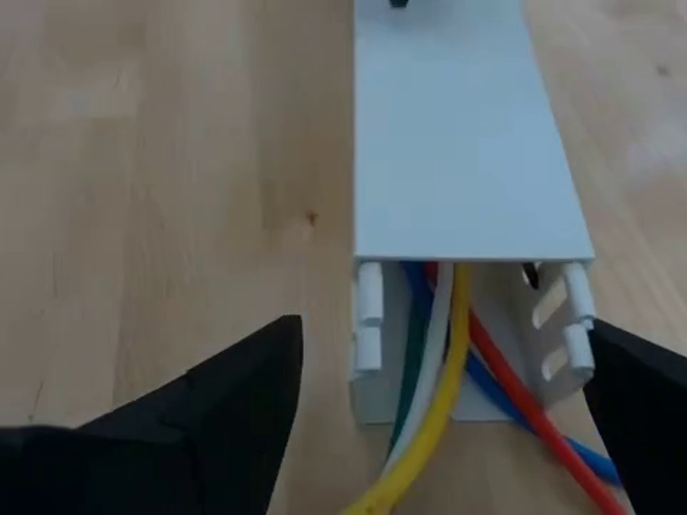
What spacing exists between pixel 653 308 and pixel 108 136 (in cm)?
20.3

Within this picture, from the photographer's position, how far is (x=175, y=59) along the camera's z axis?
0.210m

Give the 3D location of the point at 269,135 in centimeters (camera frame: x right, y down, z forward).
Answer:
(-2.8, -4.7, 18.4)

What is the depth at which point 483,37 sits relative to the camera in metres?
0.135

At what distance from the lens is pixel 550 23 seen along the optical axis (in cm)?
22.4

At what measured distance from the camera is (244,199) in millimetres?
168

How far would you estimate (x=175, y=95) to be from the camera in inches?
7.80

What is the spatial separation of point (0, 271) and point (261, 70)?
0.121 meters

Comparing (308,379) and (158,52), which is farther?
(158,52)

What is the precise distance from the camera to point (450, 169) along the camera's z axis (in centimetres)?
10.7

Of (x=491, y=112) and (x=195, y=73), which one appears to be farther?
(x=195, y=73)

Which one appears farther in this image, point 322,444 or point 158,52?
point 158,52

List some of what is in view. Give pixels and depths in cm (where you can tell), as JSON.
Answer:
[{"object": "cables", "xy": [452, 386]}, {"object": "plain white slotted channel", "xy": [467, 143], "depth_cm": 11.2}]

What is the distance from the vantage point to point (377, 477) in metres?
0.118

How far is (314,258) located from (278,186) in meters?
0.033

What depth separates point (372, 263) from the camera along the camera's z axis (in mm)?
97

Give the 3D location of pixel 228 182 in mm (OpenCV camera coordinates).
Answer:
(-40, -27, 172)

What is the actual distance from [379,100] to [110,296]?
10.0 cm
